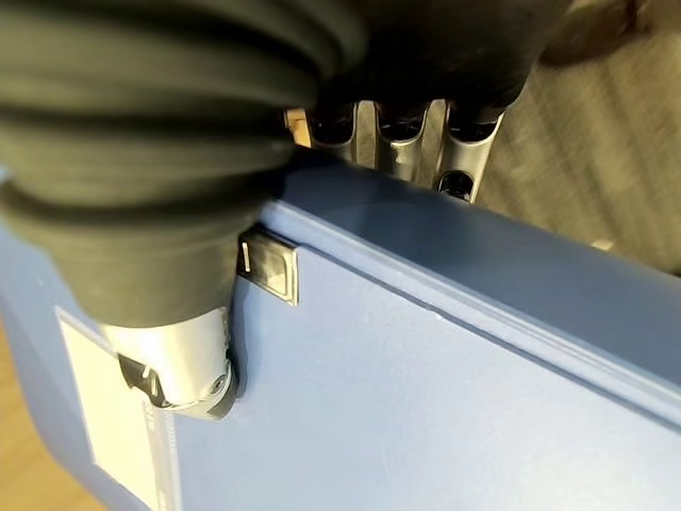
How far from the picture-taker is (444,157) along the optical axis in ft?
0.398

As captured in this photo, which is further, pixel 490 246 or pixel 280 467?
pixel 280 467

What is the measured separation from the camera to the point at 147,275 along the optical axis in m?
0.066

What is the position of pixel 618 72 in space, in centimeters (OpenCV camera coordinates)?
(42.8, -28.9, 48.2)

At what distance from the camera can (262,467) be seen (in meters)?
0.109

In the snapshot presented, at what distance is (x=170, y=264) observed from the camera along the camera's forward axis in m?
0.066

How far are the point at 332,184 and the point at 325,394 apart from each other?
0.171 feet

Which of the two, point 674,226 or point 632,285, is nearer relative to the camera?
point 632,285

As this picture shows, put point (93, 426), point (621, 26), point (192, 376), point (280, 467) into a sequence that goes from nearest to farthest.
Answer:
point (192, 376) < point (280, 467) < point (93, 426) < point (621, 26)

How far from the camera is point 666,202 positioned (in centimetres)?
52.6

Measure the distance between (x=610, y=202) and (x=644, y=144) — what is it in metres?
0.096

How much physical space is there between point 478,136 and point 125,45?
10.4 centimetres

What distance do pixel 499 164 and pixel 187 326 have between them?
65.1cm

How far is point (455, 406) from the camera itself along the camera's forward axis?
6.9 cm

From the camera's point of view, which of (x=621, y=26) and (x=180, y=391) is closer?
(x=180, y=391)

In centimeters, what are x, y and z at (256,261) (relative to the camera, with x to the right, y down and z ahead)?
(-1.6, -0.2, 7.8)

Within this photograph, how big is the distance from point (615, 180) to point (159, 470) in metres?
0.712

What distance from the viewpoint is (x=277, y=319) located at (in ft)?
0.272

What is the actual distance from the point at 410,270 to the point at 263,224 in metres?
0.034

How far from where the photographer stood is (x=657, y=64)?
459mm

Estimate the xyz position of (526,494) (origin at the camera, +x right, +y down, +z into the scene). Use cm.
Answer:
(4.0, 4.6, 6.7)

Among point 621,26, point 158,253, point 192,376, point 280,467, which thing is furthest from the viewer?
point 621,26

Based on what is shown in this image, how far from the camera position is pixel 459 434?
7.0 cm
